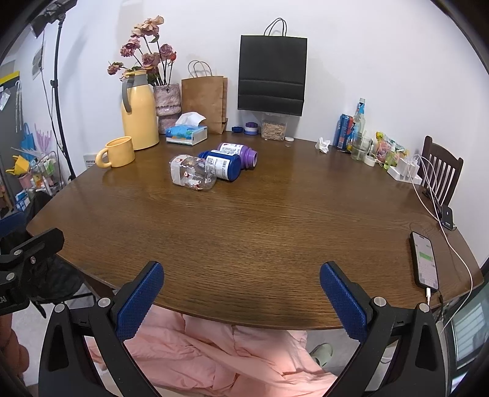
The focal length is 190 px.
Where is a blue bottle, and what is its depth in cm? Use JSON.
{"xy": [228, 165], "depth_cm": 40.3}
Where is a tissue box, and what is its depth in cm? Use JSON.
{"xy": [191, 135], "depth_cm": 61.2}
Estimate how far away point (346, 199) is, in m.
0.412
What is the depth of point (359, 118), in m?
0.656
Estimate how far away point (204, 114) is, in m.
0.738
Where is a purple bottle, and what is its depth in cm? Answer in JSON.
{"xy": [248, 156], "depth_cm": 45.8}
